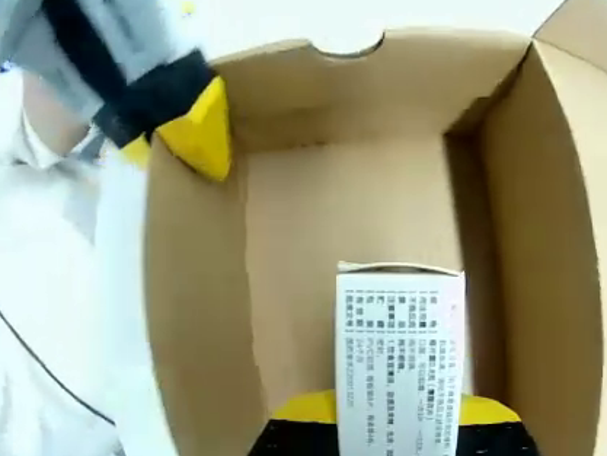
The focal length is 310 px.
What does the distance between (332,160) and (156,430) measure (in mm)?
225

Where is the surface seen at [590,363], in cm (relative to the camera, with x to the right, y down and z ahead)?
(8.7, 4.3, 5.7)

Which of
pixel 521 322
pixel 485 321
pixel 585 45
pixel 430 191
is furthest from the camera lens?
pixel 430 191

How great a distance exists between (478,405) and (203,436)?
4.12 inches

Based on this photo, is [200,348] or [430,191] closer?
[200,348]

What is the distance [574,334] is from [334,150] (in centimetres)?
14.7

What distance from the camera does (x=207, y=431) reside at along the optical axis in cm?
10.2

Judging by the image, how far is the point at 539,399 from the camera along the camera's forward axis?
0.281 feet

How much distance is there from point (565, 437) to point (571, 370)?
31 millimetres

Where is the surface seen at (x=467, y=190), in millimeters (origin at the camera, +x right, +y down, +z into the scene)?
(84, -21, 142)

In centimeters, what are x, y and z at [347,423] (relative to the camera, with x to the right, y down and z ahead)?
(0.8, 4.5, 6.1)

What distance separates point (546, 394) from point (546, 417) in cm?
1.2

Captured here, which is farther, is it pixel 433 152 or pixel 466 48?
pixel 433 152

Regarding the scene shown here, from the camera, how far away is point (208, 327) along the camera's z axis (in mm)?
126

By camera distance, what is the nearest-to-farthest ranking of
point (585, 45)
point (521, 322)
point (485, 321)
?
1. point (585, 45)
2. point (521, 322)
3. point (485, 321)

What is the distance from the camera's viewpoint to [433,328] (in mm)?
60

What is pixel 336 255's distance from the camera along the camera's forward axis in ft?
0.508

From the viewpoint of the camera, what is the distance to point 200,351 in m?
0.116

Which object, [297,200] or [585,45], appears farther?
[297,200]

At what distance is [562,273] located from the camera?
0.076 m

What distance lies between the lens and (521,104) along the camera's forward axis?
0.089 m

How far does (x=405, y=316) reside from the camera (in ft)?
0.203

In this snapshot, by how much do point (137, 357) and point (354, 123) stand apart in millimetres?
210
